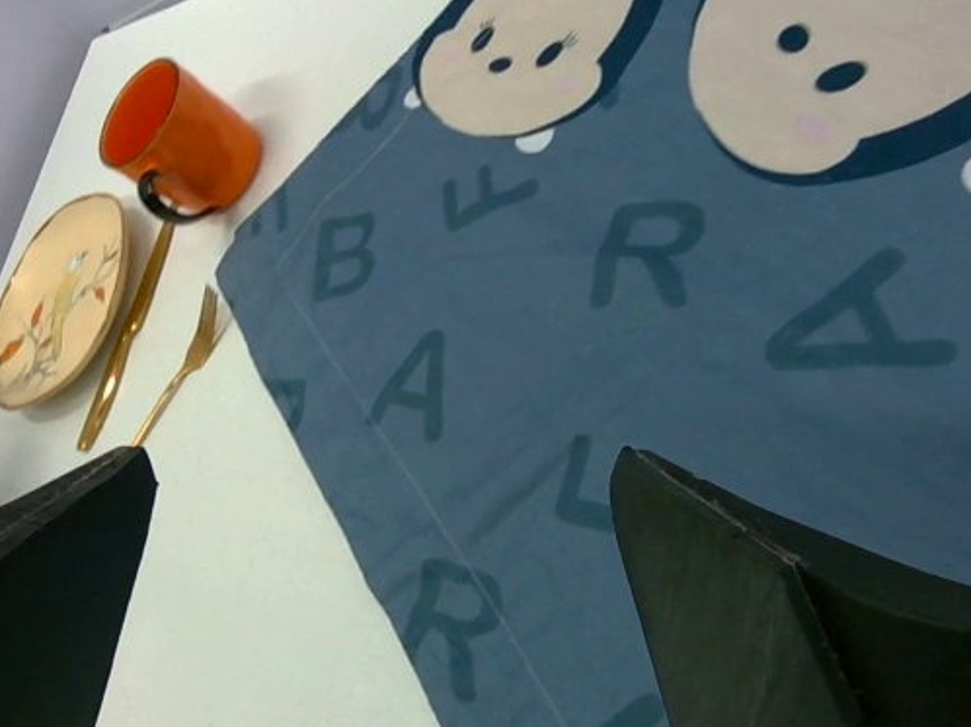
Q: The mug left of the gripper? (Y/N)
A: Y
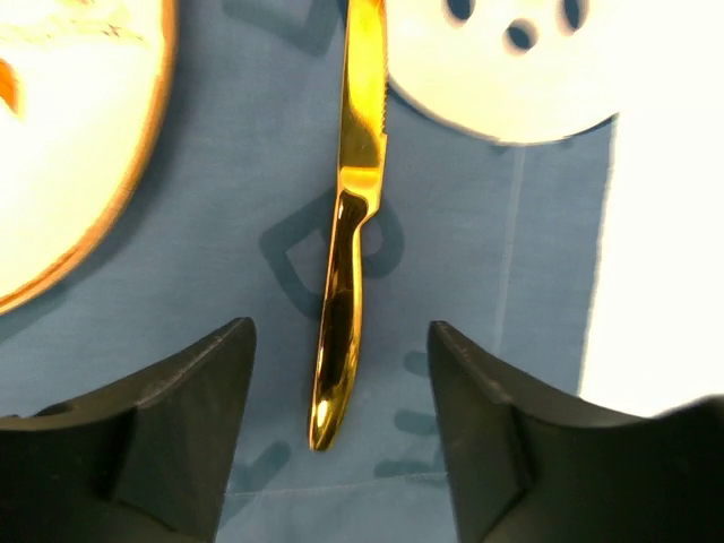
Q: The plate at pixel (68, 147) left of the gripper? (Y/N)
A: Y
